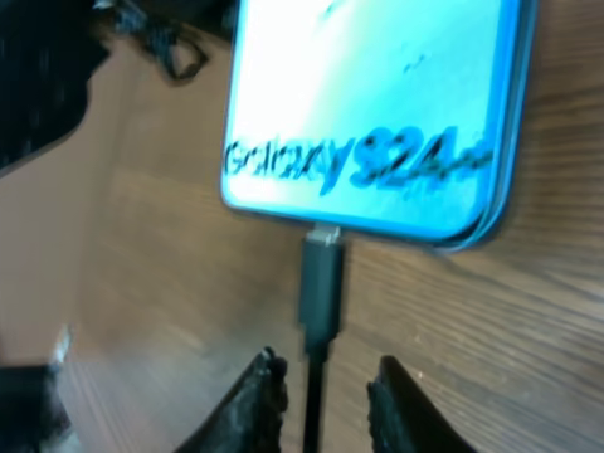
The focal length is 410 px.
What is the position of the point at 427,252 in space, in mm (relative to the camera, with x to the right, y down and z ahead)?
(84, 17, 268)

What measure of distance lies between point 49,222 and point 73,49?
0.684m

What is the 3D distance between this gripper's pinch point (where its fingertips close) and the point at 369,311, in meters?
0.207

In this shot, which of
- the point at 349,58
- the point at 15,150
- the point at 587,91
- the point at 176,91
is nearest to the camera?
the point at 349,58

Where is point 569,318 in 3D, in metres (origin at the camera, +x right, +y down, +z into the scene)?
(0.139, 0.048, 0.199)

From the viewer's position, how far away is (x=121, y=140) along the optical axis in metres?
0.780

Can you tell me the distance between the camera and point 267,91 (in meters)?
0.095

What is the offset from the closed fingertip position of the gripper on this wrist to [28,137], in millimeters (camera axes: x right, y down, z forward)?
(-120, -71, 82)

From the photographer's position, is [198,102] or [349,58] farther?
[198,102]

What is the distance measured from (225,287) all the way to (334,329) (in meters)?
0.365

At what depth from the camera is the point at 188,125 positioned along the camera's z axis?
0.582 meters

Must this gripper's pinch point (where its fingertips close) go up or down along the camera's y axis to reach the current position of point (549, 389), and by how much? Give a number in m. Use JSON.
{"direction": "down", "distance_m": 0.050}

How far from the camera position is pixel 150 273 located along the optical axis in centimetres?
58.2

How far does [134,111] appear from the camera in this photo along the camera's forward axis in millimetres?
759

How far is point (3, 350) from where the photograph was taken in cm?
74.6

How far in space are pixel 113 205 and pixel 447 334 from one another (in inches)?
25.82

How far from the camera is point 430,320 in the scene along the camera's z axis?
25.7 centimetres

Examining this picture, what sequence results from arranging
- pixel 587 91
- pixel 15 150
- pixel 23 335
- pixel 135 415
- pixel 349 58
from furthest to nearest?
pixel 23 335
pixel 135 415
pixel 587 91
pixel 15 150
pixel 349 58

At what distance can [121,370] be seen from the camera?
0.594 meters

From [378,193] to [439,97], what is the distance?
1.9cm

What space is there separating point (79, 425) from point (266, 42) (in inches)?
29.79

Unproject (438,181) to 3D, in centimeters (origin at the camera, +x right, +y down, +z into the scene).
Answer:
(2.2, -0.7, 6.3)

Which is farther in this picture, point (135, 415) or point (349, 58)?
point (135, 415)

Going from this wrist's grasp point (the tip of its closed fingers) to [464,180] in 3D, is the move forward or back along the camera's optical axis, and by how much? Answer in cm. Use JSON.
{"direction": "back", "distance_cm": 3.5}

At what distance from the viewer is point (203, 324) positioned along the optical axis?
1.499 feet

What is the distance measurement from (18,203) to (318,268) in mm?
799

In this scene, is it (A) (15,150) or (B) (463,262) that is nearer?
(A) (15,150)
